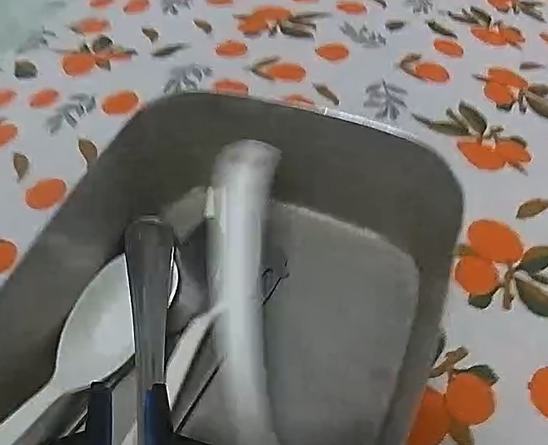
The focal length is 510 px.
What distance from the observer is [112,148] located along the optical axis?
176 mm

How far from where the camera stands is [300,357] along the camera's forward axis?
18.0 centimetres

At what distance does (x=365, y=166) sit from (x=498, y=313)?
0.265ft

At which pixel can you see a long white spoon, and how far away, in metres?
[241, 296], 0.179 metres

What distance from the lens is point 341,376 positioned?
0.176 meters

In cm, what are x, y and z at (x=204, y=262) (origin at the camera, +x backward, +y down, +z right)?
(-19.6, 1.5, -2.7)

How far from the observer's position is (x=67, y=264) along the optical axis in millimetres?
166

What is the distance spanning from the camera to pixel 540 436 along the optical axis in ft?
0.532

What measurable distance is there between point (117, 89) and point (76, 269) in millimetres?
156

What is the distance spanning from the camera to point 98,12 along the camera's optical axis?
14.28 inches

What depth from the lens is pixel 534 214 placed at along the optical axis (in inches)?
8.98

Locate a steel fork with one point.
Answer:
[151,296]

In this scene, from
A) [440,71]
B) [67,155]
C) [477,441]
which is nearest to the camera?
[477,441]

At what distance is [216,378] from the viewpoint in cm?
16.6

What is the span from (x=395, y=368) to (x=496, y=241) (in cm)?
8.2

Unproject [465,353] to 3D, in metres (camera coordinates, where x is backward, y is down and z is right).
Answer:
(-0.184, 0.047, 0.076)

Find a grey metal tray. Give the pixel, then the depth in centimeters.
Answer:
(295, 115), 19.0 centimeters

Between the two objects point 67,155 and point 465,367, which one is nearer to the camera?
point 465,367

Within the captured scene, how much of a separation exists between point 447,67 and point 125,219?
0.735 feet

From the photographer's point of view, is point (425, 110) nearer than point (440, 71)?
Yes
